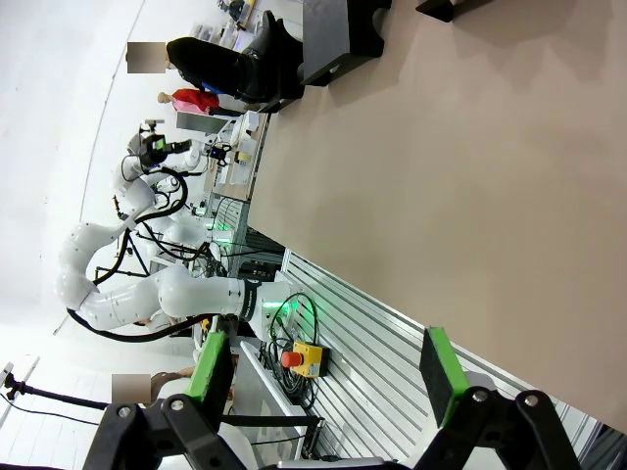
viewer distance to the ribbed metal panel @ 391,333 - 633 millimeters.
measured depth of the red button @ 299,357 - 793 millimeters.
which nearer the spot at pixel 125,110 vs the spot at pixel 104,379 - The spot at pixel 104,379.
